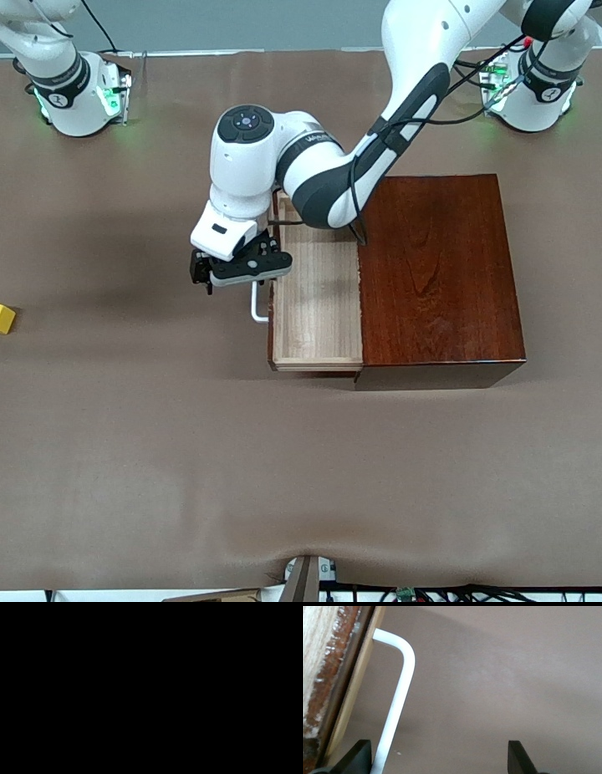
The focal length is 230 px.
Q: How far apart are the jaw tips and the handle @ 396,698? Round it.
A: 2 inches
